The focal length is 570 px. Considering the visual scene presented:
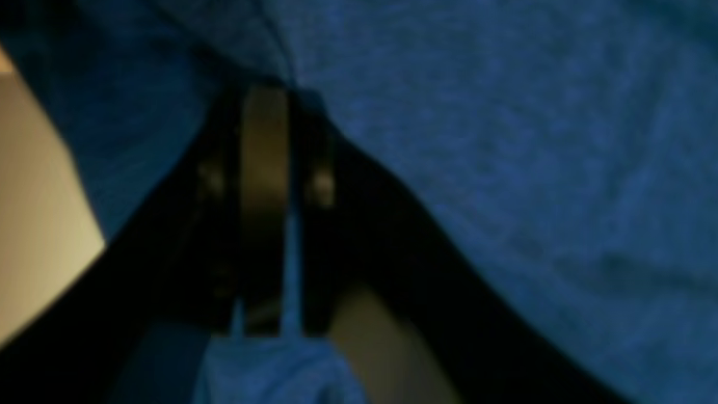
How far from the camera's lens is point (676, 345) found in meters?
0.210

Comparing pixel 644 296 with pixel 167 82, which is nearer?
pixel 167 82

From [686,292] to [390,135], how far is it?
11.5 centimetres

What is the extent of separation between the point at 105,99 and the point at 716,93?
0.172m

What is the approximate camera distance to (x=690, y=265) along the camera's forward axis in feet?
0.655

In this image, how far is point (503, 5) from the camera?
0.156 meters

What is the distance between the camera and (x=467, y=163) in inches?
6.73

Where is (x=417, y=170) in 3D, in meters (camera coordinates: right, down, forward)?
(0.016, -0.009, 0.169)

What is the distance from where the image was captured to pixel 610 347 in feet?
0.667

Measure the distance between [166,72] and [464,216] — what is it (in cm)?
9.6

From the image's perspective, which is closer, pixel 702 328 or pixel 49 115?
pixel 49 115

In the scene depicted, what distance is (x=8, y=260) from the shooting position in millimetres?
150

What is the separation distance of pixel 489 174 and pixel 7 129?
0.442ft

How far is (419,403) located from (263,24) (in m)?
0.110

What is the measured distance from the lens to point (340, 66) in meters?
0.154

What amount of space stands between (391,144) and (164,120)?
6.4 cm

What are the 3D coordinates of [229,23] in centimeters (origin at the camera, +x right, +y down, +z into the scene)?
(-3.4, -4.7, 14.4)

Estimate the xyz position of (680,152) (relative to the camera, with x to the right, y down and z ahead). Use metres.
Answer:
(0.094, -0.015, 0.183)

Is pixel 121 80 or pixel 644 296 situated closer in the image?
pixel 121 80

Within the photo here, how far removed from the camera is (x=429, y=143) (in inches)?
6.56

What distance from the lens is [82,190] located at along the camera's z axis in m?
0.149
